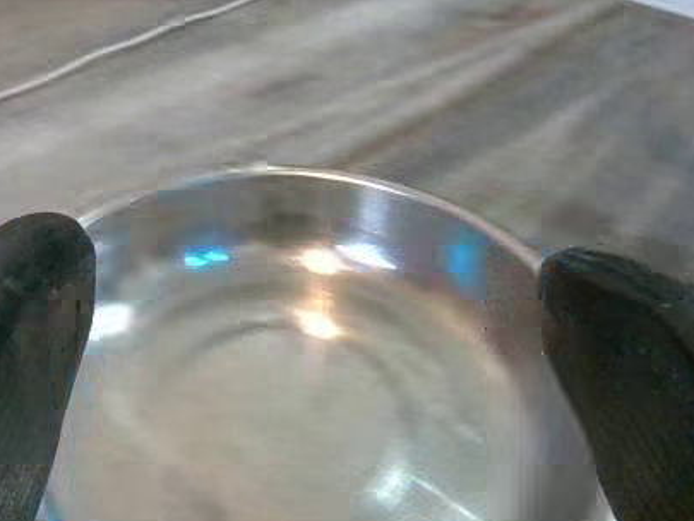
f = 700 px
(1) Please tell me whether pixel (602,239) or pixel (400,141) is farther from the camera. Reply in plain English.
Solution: My answer is pixel (400,141).
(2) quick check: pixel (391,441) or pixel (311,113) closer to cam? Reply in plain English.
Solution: Pixel (391,441), it seems.
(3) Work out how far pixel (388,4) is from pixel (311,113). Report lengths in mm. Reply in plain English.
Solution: Approximately 167 millimetres.
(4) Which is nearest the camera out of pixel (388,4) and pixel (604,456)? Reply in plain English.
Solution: That's pixel (604,456).
